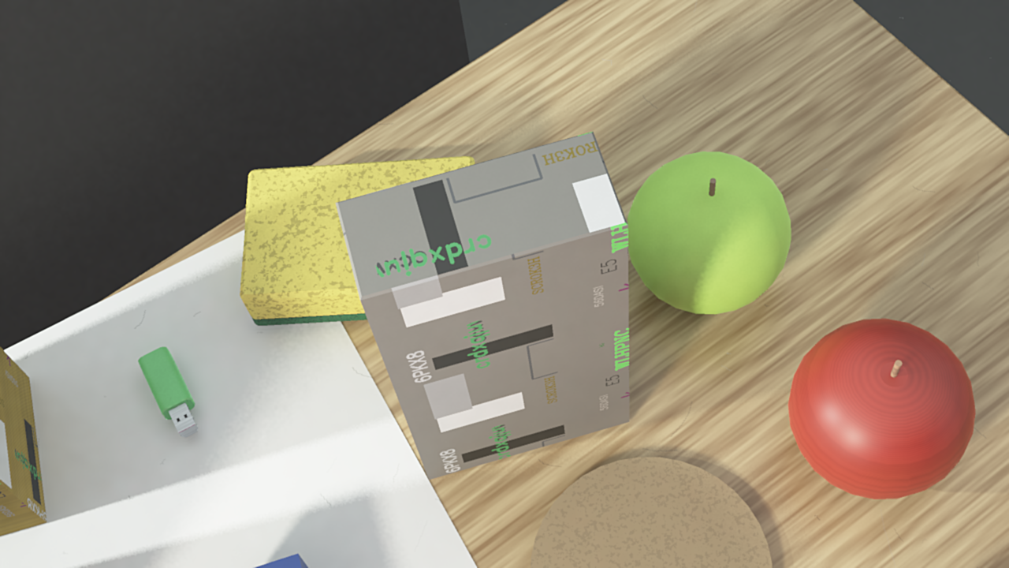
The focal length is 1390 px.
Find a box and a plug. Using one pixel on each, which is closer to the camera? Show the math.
Box: at (498, 301), depth ≈ 46.5 cm
Plug: at (169, 390), depth ≈ 60.3 cm
Depths: 46.5 < 60.3
Closer: box
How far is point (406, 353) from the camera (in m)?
0.479
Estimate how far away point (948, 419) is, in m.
0.519
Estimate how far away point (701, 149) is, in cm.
65.2
